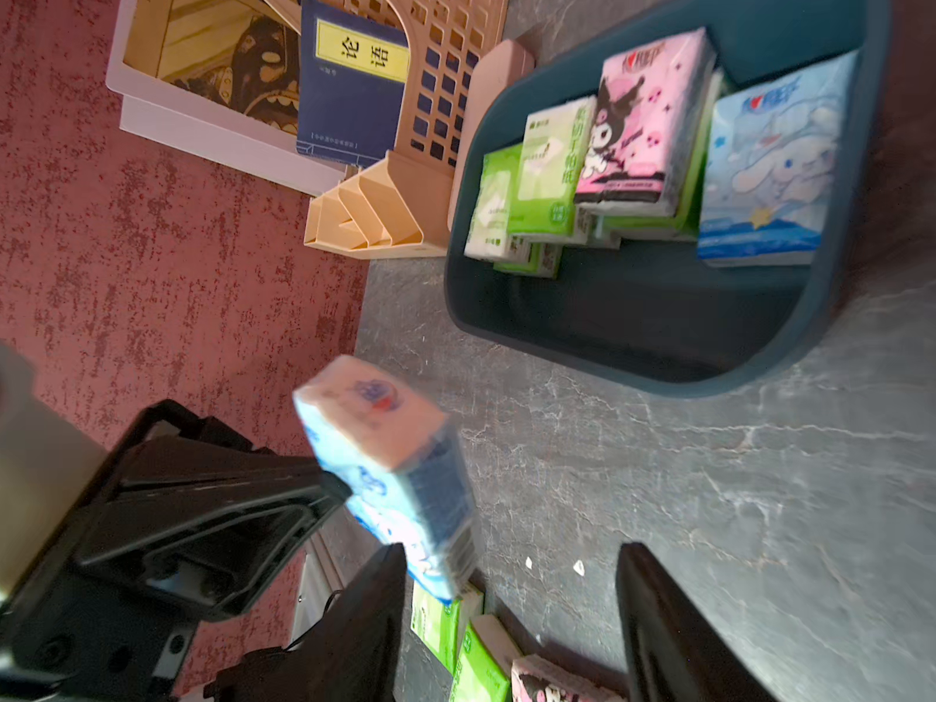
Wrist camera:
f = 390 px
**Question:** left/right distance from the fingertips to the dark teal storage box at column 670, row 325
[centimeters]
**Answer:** 9.3 centimetres to the right.

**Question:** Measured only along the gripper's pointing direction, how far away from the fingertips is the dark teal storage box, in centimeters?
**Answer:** 14.4 centimetres.

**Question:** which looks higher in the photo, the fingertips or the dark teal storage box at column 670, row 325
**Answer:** The dark teal storage box at column 670, row 325.

